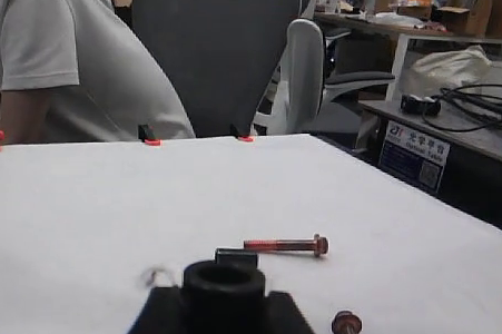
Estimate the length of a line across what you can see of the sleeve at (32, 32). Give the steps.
Physical span ≈ 11.9 cm
Edges: (0, 34), (75, 30)
Span in pixels = √((75 - 0)² + (34 - 30)²) = 75 px
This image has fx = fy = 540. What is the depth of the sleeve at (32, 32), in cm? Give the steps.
Depth = focal length · physical span / span in pixels = 540 · 11.9 / 75 = 85.7 cm
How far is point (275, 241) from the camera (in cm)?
48.7
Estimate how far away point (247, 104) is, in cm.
120.7
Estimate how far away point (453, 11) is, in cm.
336.2
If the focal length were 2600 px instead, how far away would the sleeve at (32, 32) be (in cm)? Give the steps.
Depth = focal length · physical span / span in pixels = 2600 · 11.9 / 75 = 412.5 cm
